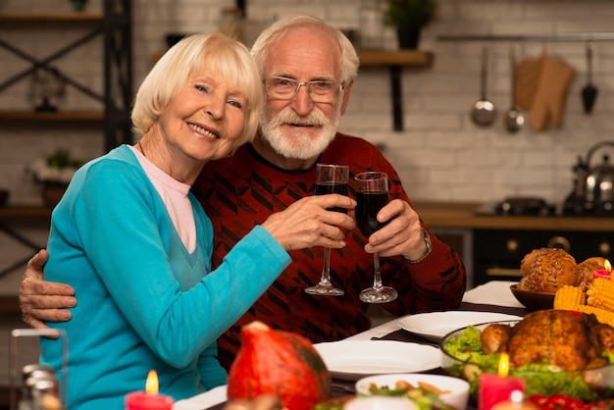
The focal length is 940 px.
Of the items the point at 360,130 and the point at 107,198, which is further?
the point at 360,130

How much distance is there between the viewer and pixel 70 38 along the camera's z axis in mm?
5289

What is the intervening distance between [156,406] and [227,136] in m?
1.06

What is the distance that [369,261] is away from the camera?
2557 mm

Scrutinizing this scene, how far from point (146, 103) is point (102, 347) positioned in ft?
1.76

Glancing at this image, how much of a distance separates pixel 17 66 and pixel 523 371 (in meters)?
4.53

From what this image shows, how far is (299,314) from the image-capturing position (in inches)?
97.8

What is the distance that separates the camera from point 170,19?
17.2 ft

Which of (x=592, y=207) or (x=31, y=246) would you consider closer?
(x=592, y=207)

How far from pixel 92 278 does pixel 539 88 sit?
3375 mm

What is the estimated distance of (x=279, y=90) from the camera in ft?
8.40

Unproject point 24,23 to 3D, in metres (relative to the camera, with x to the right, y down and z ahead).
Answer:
(-1.60, -1.03, 5.30)

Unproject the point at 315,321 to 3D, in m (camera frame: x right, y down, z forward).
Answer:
(0.02, 0.31, 2.50)

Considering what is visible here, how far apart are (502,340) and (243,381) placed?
1.61 ft

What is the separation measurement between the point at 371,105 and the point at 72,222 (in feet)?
11.0

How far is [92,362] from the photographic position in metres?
1.91

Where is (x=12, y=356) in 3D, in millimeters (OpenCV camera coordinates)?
(-372, 191, 1188)

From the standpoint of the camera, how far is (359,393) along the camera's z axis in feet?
4.38

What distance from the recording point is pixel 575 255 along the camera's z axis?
424cm

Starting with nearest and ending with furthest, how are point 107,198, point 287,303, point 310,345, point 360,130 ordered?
point 310,345 → point 107,198 → point 287,303 → point 360,130

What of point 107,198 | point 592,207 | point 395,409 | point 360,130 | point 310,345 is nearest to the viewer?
point 395,409

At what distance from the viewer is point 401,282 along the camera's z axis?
8.39 feet

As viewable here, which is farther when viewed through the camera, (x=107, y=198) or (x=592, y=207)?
(x=592, y=207)
